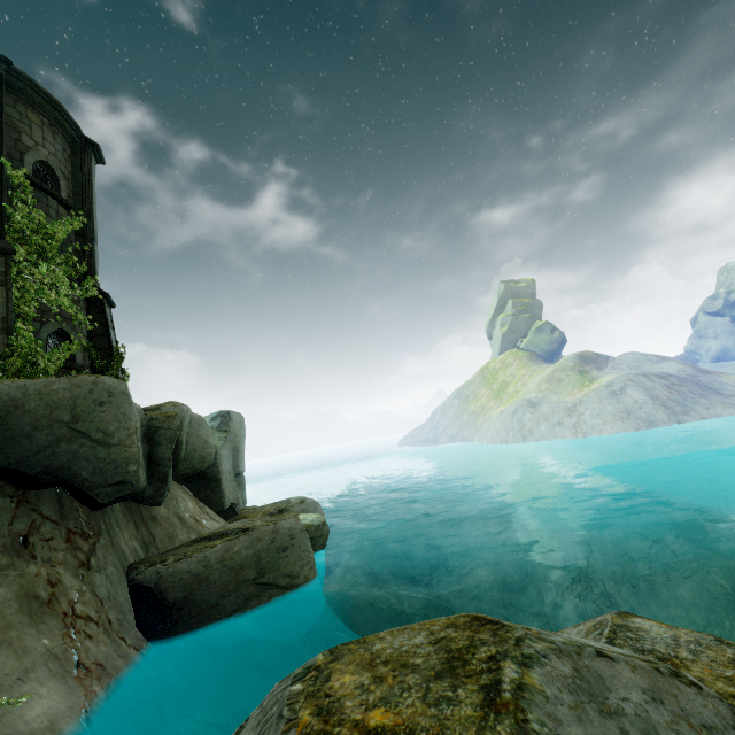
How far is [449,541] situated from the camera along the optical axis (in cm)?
2788

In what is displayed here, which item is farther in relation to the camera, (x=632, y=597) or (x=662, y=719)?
(x=632, y=597)

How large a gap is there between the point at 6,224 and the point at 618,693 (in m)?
14.1

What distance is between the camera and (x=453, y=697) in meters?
1.42

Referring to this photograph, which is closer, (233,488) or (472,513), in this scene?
(233,488)

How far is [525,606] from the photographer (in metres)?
20.2

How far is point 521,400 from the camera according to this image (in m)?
38.3

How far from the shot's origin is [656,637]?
3.43m

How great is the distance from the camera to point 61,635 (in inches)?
231

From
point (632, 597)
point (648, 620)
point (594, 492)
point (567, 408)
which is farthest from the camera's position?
point (567, 408)

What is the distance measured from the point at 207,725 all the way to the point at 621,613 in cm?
673

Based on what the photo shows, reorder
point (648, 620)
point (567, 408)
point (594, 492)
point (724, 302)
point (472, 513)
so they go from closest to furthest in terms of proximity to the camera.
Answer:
point (648, 620) → point (594, 492) → point (472, 513) → point (567, 408) → point (724, 302)

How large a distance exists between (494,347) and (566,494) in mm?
41493

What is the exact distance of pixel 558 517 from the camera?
2220cm

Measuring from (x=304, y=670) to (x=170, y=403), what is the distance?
1118 cm

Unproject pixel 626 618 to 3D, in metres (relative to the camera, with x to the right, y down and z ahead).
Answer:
(2.74, 2.65, 3.88)

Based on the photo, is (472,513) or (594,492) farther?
(472,513)

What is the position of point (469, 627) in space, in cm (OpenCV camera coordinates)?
(53, 136, 192)

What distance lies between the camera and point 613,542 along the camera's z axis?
19.4m

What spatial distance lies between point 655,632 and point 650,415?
3091 centimetres

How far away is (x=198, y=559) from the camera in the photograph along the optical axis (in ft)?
24.0

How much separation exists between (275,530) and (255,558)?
26.6 inches

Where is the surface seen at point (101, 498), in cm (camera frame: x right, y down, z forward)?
(-535, 264, 739)
